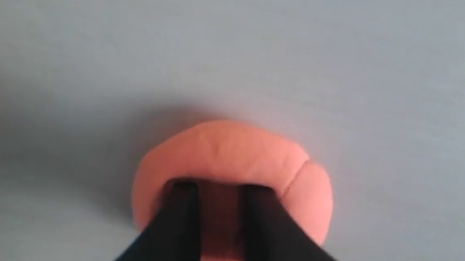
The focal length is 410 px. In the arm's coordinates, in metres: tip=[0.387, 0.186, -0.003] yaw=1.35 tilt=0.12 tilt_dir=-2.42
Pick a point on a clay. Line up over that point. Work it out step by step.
Clay: pixel (228, 149)
Going straight down, the gripper lands at: (224, 212)
Gap right in the picture ≈ 0.000 m
Gap up in the picture ≈ 0.021 m
Picture right, in the arm's axes = (cos(yaw), sin(yaw)) = (cos(1.35), sin(1.35)) = (0.219, 0.976)
Picture up, in the arm's axes = (-sin(yaw), cos(yaw)) = (-0.976, 0.219)
Move = gap right × picture right + gap up × picture up = 0.000 × (0.219, 0.976) + 0.021 × (-0.976, 0.219) = (-0.020, 0.005) m
Goal = tip + move = (0.387, 0.186) + (-0.020, 0.005) = (0.367, 0.191) m
Length of the move = √((-0.020)² + 0.005²) = 0.021 m
Lined up before moving (within 0.02 m)? 0.021 ≥ 0.02, so no
